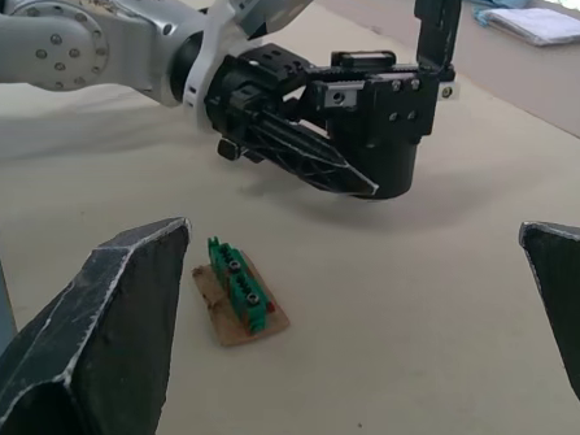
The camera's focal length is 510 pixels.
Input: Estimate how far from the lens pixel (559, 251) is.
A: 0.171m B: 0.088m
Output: B: 0.088m
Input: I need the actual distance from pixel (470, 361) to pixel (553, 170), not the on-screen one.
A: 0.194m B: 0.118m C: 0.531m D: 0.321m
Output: A: 0.194m
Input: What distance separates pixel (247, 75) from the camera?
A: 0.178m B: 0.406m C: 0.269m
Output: C: 0.269m
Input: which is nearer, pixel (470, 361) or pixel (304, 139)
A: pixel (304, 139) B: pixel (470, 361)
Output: B: pixel (470, 361)
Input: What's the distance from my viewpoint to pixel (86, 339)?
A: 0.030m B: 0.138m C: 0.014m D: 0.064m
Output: D: 0.064m
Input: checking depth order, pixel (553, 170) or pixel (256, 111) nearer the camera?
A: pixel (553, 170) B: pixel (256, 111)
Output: B: pixel (256, 111)
